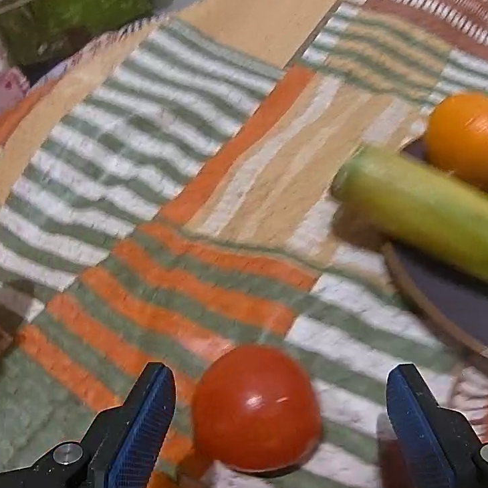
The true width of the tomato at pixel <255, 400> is four centimetres.
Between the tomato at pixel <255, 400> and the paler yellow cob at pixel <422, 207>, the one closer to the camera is the tomato.
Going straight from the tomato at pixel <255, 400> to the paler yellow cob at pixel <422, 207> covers ten centimetres.
